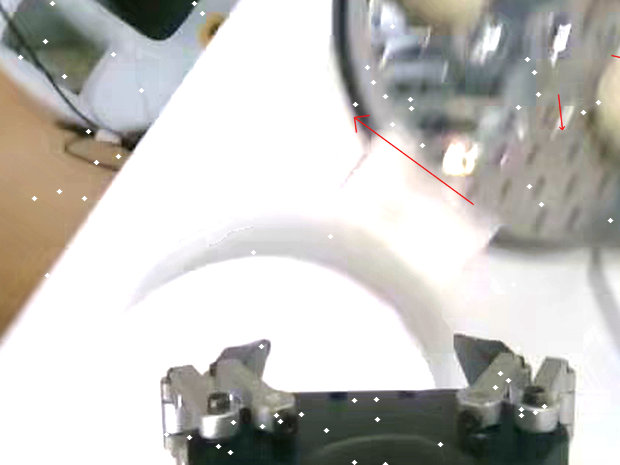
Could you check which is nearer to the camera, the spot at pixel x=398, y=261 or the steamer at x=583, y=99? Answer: steamer at x=583, y=99
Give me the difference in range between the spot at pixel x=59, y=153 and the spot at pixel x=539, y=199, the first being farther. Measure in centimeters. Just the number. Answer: 86.4
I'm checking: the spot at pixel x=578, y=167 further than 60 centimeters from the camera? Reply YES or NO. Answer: NO
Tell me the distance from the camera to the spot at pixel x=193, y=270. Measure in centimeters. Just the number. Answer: 45.4
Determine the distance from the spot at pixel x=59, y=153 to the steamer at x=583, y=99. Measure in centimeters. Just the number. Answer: 116.4
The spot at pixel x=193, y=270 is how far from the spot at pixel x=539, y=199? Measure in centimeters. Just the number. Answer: 30.1
